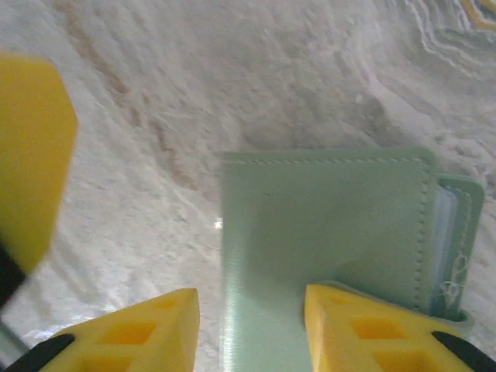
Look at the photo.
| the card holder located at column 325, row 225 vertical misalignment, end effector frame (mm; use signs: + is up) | 21 |
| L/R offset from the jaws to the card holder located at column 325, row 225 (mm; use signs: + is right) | 23 |
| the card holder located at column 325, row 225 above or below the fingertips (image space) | above |
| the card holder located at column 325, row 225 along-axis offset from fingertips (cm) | 1 |
